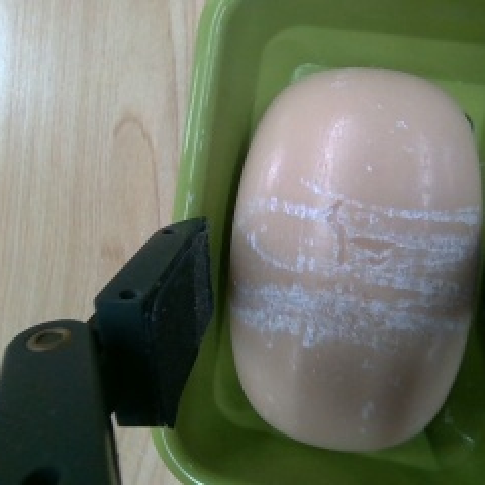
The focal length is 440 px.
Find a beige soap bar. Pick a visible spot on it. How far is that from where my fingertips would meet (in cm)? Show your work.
Where the fingertips would meet: at (344, 250), depth ≈ 11.2 cm
Beige soap bar: at (356, 217), depth ≈ 7.9 cm
Ahead = object depth − fingertip depth = 7.9 − 11.2 = -3.3 cm
Right of the fingertips ≈ -0.1 cm
Down from the fingertips ≈ -0.7 cm
Distance = √(ahead² + right² + down²) = √((-3.3)² + (-0.1)² + (-0.7)²) = 3.4 cm
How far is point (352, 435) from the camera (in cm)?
8.8
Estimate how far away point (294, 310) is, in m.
0.086
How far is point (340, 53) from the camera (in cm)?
10.3
